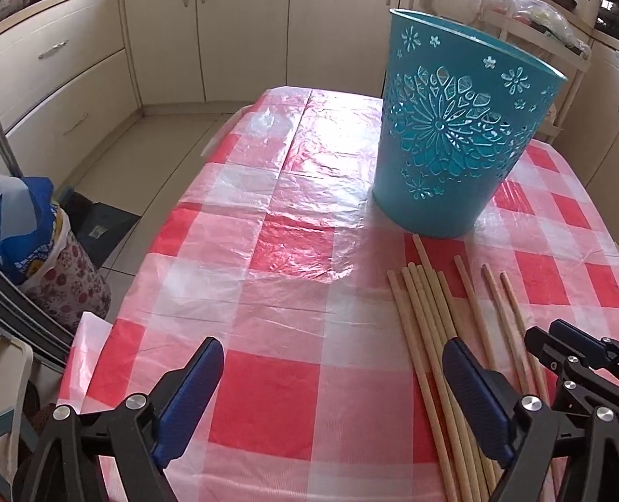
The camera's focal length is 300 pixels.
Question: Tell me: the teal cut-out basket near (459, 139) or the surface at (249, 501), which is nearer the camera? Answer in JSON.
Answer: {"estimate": "surface at (249, 501)"}

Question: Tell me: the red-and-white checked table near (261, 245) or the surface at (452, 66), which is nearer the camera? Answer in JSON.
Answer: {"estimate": "surface at (452, 66)"}

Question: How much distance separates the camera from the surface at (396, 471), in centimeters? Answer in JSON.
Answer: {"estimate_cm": 12}

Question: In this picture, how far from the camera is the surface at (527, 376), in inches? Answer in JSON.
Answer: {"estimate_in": 6}

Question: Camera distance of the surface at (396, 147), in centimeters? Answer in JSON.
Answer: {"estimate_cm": 19}

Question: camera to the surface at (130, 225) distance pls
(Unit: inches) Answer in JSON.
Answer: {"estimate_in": 31}

